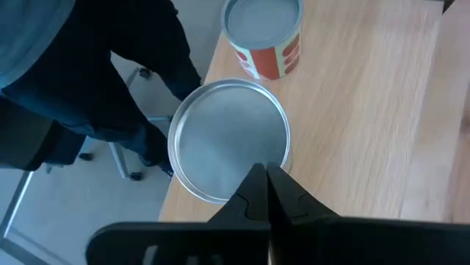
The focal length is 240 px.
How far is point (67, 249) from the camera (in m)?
1.218
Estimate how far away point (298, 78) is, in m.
0.216
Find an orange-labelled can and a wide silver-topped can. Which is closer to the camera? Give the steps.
Orange-labelled can: pixel (262, 37), depth ~ 17.9 cm
Wide silver-topped can: pixel (229, 138), depth ~ 13.0 cm
Depths: 13.0 < 17.9
Closer: wide silver-topped can
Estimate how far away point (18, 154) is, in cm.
64.7
